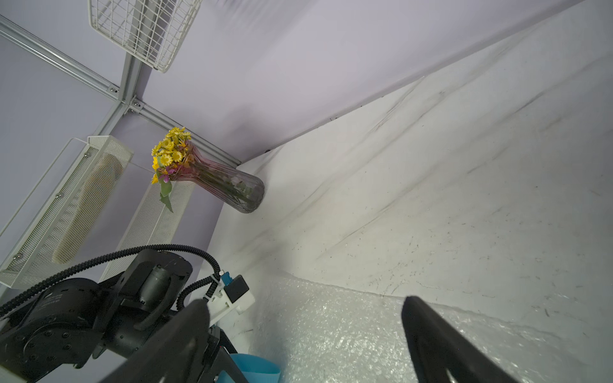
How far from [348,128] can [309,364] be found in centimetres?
39.8

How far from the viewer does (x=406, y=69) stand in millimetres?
406

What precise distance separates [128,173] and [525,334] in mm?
865

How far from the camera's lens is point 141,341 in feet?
0.818

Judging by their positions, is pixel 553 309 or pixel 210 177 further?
pixel 210 177

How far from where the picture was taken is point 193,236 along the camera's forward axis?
2.455 ft

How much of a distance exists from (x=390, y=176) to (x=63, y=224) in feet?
2.188

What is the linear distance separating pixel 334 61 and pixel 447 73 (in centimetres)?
19.9

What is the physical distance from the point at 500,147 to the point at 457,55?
0.193 m

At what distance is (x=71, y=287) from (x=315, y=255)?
311mm

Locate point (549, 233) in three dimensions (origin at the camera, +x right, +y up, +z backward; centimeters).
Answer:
(22.6, -3.9, -19.6)

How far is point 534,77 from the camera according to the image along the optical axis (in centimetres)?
25.3

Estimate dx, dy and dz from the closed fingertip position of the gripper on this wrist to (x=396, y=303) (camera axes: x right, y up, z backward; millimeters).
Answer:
(115, -80, -166)

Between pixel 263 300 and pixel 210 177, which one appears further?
pixel 210 177

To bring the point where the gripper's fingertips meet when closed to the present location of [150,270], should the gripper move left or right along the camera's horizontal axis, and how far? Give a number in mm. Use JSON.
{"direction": "left", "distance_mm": 183}

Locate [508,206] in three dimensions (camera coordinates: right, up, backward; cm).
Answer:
(21.6, -1.8, -22.4)

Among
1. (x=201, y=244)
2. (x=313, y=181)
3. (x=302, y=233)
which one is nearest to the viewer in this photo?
(x=302, y=233)

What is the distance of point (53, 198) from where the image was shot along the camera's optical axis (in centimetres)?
52.6

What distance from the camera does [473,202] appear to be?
247 millimetres

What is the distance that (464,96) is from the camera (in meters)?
0.306

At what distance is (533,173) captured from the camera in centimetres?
22.0

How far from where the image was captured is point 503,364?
0.604 ft

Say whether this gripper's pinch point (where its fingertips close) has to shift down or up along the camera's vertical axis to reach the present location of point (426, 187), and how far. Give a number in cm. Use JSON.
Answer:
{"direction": "up", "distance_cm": 5.2}

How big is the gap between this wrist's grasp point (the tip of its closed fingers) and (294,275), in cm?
32.3

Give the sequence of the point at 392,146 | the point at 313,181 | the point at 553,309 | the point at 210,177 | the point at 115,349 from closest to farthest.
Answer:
the point at 553,309, the point at 115,349, the point at 392,146, the point at 313,181, the point at 210,177

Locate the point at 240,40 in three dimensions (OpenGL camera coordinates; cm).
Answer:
(-12.4, 27.7, -43.2)
